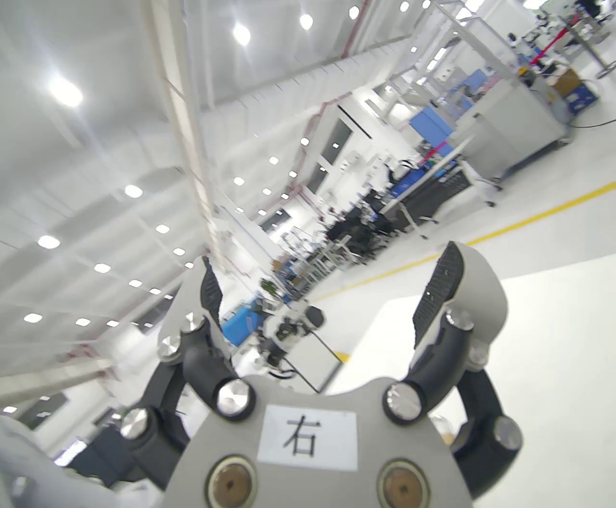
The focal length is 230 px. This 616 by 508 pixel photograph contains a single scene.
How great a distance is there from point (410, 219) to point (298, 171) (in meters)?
3.756

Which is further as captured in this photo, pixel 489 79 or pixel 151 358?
pixel 151 358

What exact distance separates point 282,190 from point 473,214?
4.630 meters

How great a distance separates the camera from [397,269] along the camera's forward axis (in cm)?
321.0

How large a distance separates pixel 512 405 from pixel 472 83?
343.7 centimetres

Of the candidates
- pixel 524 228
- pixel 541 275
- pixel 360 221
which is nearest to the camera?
pixel 541 275

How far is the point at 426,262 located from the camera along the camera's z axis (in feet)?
8.642

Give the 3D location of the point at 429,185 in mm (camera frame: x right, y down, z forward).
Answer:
(1536, -683, 2772)

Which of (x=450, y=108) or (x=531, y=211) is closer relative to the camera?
(x=531, y=211)

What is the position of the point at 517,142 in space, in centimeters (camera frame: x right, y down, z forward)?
(226.4, -104.3, 227.3)

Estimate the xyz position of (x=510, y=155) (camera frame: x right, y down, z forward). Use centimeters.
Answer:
(226.1, -94.1, 237.3)

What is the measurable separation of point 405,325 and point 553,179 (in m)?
2.310

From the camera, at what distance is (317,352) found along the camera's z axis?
2.348 m

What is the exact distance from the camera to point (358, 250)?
501.0cm

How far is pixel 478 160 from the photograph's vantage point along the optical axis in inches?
102.17

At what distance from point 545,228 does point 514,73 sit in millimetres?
1715

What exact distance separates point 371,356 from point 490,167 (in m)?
2.980

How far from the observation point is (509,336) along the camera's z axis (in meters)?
0.371

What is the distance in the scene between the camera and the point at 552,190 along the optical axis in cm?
171.9

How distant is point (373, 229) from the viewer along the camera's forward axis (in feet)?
16.587

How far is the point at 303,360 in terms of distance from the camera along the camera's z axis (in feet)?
7.447

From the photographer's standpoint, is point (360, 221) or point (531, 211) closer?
point (531, 211)

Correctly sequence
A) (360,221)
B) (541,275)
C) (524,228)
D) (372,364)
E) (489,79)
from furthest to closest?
(360,221)
(489,79)
(524,228)
(372,364)
(541,275)
